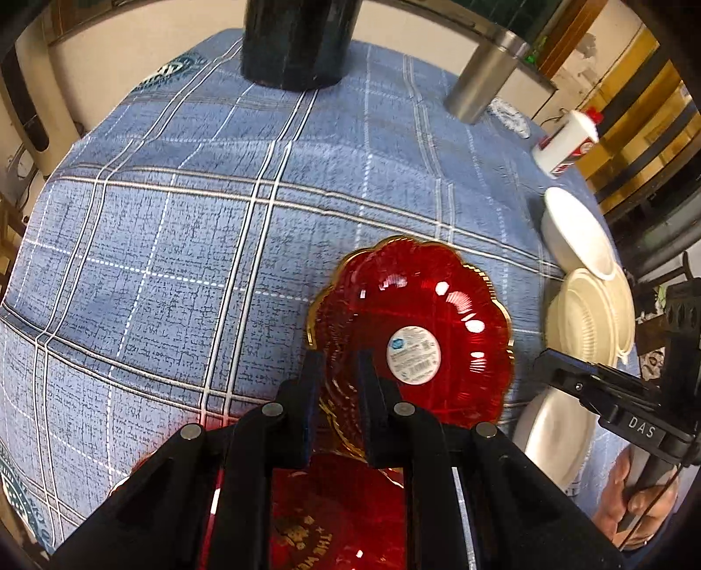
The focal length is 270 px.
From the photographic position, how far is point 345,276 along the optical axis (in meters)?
0.171

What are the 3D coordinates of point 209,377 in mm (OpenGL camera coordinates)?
(-82, -57, -153)

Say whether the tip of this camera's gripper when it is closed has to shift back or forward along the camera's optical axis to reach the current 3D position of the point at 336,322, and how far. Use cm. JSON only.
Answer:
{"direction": "forward", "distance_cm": 4.2}

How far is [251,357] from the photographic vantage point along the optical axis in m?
0.165

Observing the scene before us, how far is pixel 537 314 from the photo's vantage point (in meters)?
0.233

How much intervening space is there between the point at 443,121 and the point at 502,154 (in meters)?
0.112

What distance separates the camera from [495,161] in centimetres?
31.7

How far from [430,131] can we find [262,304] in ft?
0.993

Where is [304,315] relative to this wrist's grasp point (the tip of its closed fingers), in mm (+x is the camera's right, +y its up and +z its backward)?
(-22, 15, -52)

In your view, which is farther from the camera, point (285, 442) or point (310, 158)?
point (310, 158)

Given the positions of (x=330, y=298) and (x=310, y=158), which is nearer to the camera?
(x=330, y=298)

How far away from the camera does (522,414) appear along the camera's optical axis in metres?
0.187

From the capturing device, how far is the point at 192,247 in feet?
0.590

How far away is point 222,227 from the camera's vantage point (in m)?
0.187

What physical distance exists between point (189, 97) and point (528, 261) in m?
0.442

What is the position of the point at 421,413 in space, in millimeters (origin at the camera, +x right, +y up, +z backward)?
(26, -39, -74)

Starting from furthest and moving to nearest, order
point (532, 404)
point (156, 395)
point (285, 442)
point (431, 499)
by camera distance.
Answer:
point (532, 404), point (156, 395), point (285, 442), point (431, 499)

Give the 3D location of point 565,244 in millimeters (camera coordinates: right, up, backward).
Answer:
(268, 51, -230)

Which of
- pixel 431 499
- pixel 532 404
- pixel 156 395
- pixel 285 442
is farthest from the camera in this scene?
pixel 532 404

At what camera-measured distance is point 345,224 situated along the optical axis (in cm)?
20.4

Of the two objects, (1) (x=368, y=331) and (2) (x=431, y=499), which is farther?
(1) (x=368, y=331)

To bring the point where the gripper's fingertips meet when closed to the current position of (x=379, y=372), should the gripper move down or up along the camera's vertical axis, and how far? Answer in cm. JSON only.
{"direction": "down", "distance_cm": 2.4}

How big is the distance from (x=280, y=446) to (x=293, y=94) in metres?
0.353

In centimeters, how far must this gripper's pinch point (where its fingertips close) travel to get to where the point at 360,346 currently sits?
5.4

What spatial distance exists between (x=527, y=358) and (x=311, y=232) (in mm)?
237

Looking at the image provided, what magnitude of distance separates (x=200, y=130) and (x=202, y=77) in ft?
0.435

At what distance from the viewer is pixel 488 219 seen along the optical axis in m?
0.244
